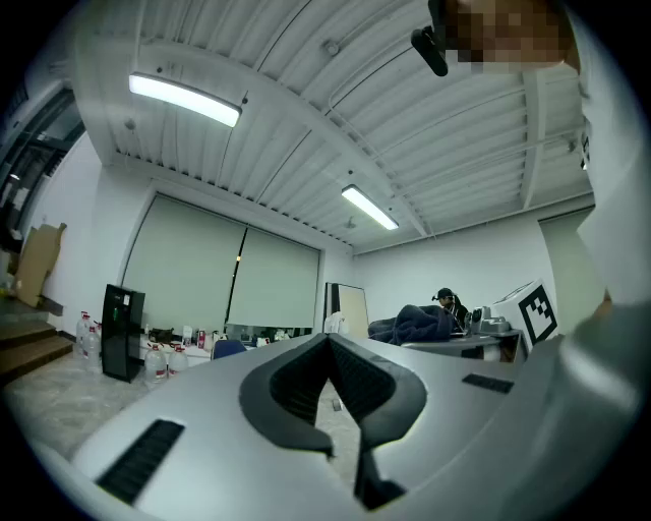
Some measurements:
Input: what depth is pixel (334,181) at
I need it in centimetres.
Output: Around 203.3 cm.
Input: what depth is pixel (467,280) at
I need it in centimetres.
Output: Around 218.3 cm.
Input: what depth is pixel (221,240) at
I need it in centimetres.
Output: Around 238.0 cm.
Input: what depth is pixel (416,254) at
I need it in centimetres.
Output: Around 304.8 cm.
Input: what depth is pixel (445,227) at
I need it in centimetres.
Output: Around 250.5 cm.
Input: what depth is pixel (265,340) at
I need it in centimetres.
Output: Around 252.8 cm.
